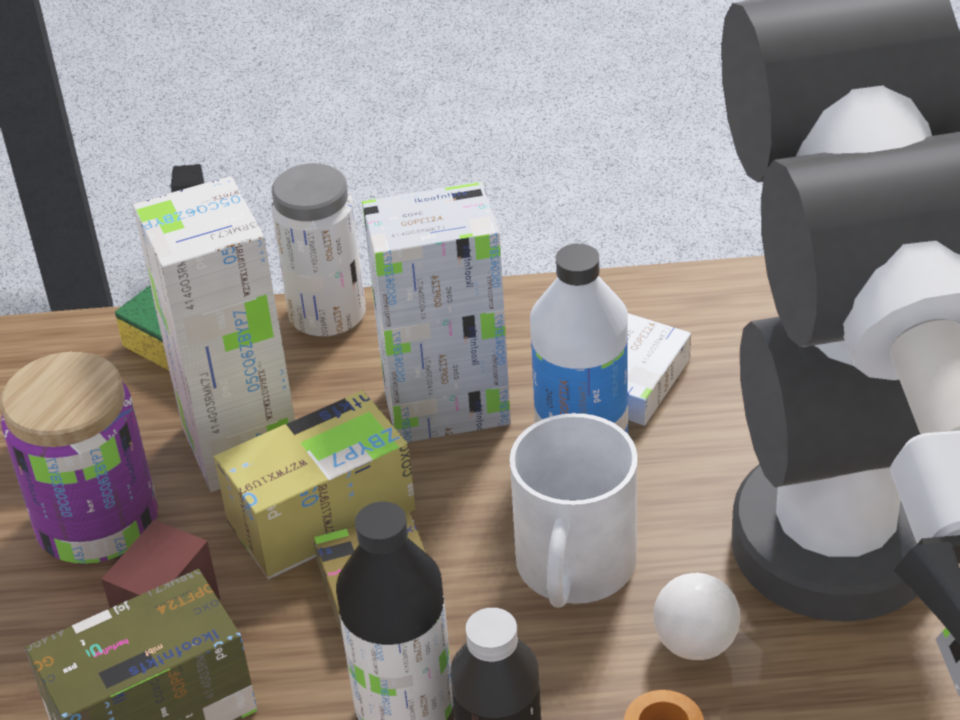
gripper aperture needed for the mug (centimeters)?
approximately 8 cm

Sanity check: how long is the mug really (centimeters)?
approximately 13 cm

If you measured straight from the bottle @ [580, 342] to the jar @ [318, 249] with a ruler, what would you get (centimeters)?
approximately 25 cm

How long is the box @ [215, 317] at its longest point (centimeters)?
approximately 19 cm

